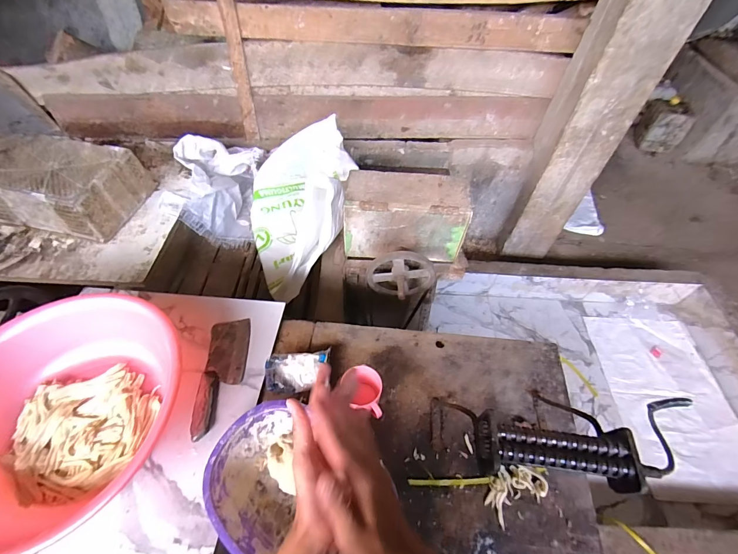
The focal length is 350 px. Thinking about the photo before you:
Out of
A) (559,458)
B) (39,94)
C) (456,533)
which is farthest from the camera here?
(39,94)

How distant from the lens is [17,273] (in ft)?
3.75

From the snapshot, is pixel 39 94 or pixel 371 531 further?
pixel 39 94

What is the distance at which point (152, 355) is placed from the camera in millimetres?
720

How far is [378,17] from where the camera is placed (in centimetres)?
131.8

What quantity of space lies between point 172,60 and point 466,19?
115.8 cm

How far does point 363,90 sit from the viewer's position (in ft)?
5.03

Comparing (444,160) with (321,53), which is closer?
(321,53)

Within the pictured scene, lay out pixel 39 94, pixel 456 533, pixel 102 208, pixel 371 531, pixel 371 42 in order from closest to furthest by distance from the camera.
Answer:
pixel 371 531
pixel 456 533
pixel 102 208
pixel 371 42
pixel 39 94

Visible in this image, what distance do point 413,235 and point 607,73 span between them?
94.8 cm

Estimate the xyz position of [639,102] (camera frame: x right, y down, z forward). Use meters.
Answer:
(1.008, -0.651, 1.317)

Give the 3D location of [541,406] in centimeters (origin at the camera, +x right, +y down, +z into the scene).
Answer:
(33.8, 25.3, 69.1)

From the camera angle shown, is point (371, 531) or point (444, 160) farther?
point (444, 160)

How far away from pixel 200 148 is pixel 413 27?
967 mm

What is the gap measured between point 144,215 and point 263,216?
1.461 feet

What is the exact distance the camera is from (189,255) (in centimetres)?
139.5

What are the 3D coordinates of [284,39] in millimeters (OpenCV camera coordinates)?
(-327, -922, 1372)

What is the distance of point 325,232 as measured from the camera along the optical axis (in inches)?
44.35

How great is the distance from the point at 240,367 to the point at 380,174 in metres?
0.64

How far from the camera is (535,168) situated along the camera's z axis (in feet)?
5.51

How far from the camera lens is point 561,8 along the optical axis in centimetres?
145.2

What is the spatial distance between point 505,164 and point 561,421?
1410 mm

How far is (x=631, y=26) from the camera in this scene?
1.13 metres
